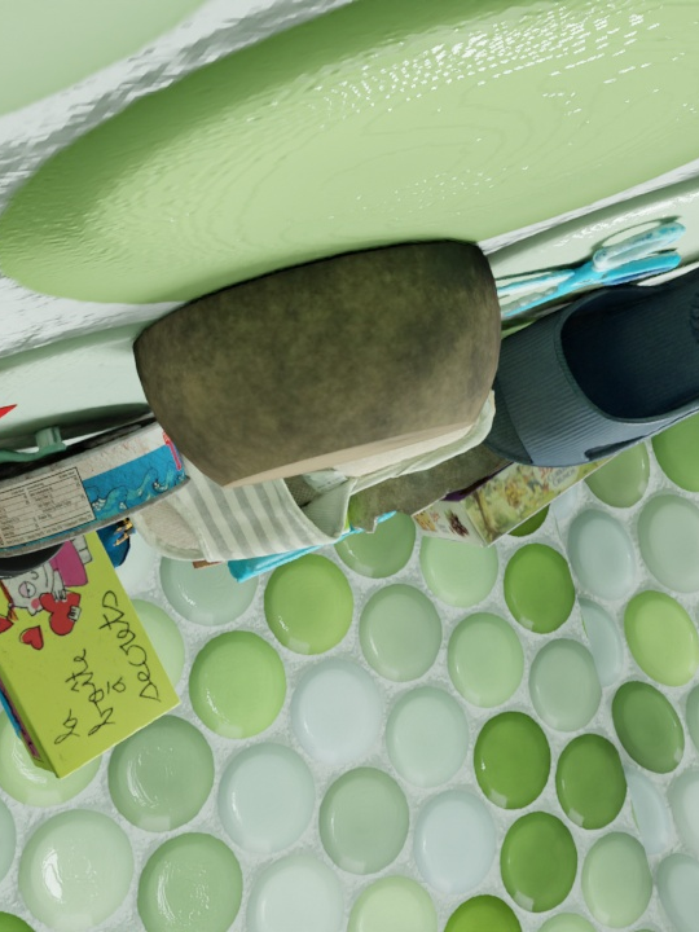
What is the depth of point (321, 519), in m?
0.757
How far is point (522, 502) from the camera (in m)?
0.873
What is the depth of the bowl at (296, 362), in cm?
52.5
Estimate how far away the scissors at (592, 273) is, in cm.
61.7
